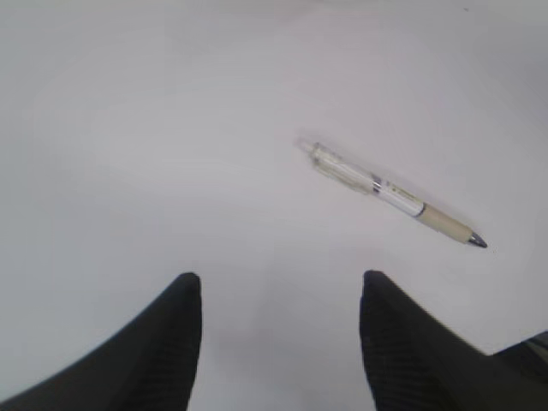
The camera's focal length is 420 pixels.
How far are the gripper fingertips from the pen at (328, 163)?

Roughly 6.5 inches.

